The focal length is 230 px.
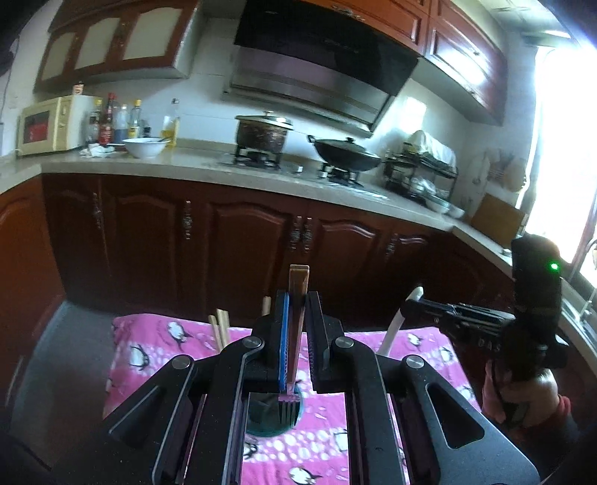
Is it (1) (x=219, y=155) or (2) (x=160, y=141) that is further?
(1) (x=219, y=155)

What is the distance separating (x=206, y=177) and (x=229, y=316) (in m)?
0.632

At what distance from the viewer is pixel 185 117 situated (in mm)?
1019

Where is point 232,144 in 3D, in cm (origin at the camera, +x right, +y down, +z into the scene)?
(-34.3, -54.5, 114.5)

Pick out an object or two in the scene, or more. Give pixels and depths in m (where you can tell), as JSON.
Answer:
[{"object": "wok", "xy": [347, 153], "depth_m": 0.926}, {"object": "fork", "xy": [296, 336]}, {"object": "pink cloth", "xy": [149, 343], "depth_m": 0.355}, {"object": "microwave", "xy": [49, 123]}, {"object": "teal cup", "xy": [269, 418], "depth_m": 0.258}, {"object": "pot", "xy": [263, 133], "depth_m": 0.814}]

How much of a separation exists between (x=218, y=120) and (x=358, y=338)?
120.6cm

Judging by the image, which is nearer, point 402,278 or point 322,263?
point 322,263

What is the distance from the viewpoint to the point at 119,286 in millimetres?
806

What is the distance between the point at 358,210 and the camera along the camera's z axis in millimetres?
863

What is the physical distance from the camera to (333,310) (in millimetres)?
1100

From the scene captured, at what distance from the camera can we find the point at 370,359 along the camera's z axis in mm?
68

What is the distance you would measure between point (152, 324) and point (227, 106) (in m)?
1.127

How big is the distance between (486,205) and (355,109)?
1118 mm

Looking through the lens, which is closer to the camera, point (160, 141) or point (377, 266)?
point (160, 141)

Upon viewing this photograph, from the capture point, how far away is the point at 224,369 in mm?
64

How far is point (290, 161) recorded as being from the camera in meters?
1.214

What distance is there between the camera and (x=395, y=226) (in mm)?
935

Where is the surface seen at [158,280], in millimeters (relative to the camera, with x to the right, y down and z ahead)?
(-575, 152, 833)
